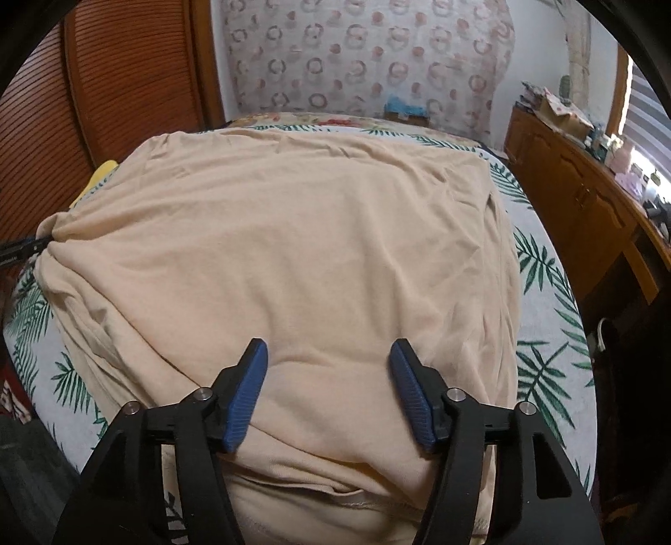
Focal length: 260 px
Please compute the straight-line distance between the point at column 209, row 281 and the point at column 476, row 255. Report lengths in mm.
168
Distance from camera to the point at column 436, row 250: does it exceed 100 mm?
Yes
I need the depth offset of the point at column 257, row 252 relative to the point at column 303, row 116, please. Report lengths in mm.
-1054
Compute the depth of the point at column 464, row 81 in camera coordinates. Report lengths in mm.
1282
